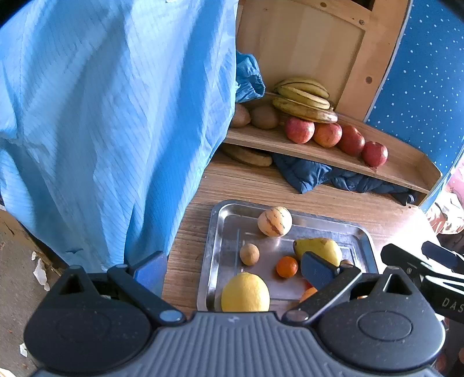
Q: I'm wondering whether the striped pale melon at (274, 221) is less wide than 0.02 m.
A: Nope
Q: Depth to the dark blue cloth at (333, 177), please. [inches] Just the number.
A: 15.8
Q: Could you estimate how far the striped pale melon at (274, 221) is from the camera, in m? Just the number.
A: 0.271
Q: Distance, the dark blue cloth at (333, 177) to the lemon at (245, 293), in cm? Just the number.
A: 31.3
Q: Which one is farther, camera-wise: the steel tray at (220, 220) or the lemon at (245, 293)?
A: steel tray
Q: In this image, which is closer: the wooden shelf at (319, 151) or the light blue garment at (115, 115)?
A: light blue garment
